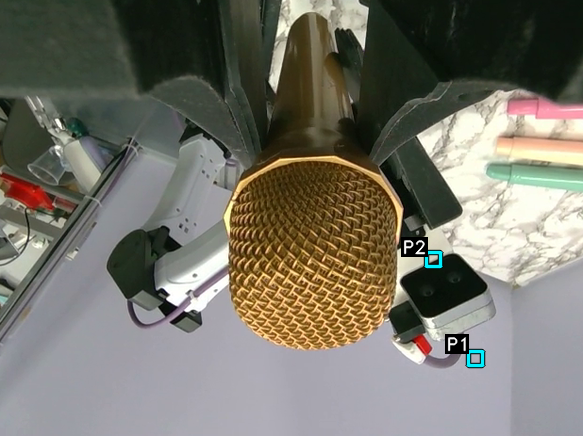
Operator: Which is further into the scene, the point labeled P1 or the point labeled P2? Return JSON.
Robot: {"estimate": "point labeled P1"}
